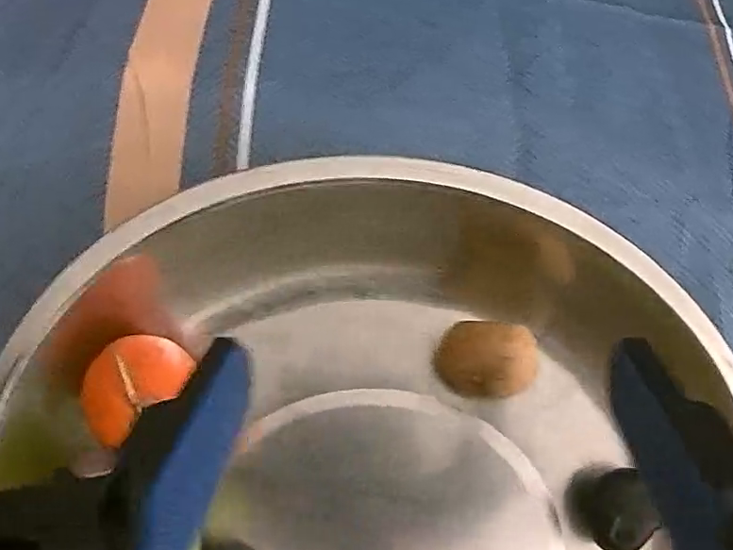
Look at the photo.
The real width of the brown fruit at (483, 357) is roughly 29 mm.
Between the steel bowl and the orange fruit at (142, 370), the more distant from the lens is the steel bowl.
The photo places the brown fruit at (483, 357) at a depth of 149 mm.
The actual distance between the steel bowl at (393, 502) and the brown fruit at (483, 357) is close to 50 mm.
